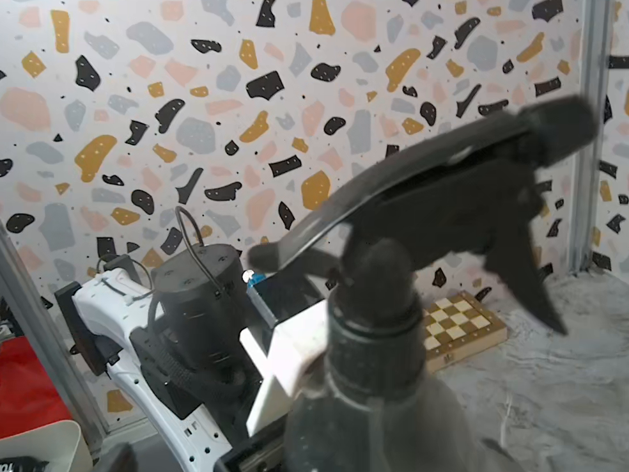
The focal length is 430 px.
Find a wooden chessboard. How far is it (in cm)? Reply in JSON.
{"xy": [464, 329], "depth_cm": 77.3}
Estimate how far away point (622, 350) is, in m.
0.701
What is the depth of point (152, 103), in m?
0.632
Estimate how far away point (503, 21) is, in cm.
72.5
